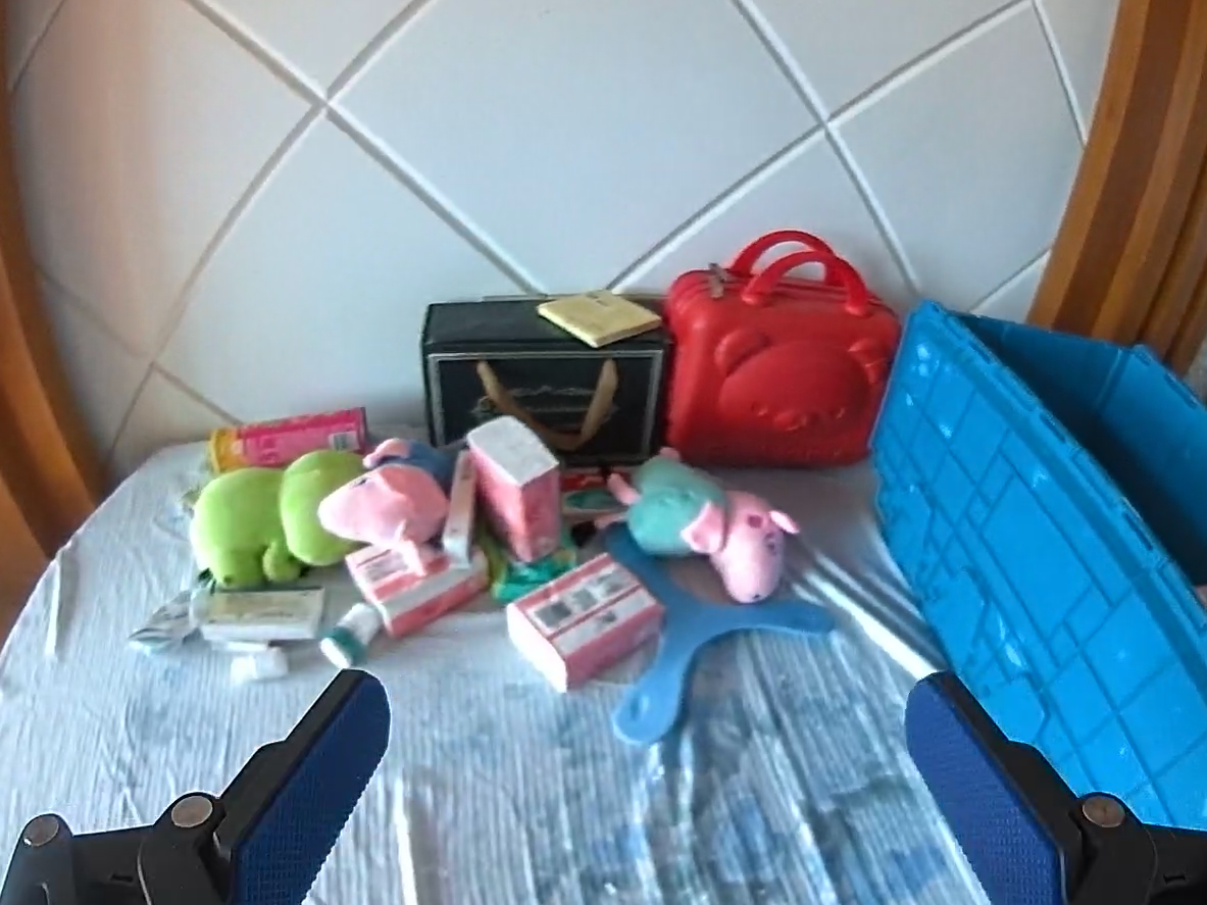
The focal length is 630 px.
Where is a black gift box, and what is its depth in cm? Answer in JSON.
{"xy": [545, 393], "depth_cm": 70.4}
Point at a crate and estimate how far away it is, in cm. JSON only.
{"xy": [1070, 531], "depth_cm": 39.1}
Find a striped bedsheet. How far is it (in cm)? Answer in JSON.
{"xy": [560, 867], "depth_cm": 42.7}
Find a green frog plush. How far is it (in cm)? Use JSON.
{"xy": [274, 515], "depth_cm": 55.7}
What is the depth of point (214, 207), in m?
0.560
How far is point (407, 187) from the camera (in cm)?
62.7
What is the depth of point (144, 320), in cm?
61.2
